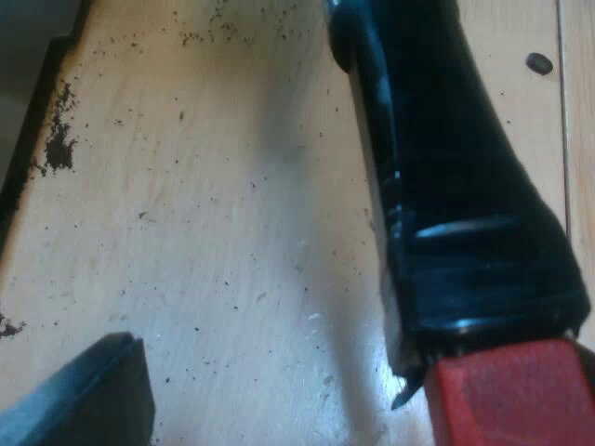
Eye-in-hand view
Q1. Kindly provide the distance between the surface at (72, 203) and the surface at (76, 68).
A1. 7.4 centimeters

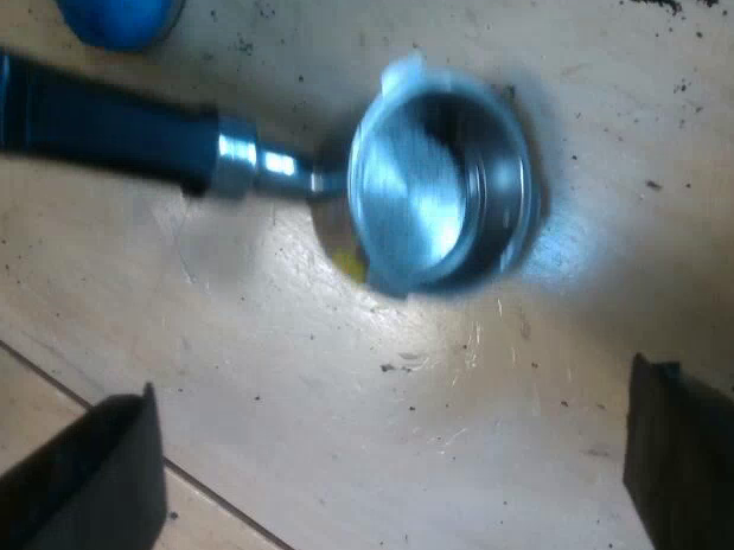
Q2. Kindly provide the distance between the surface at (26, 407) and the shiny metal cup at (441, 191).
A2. 19.9 centimeters

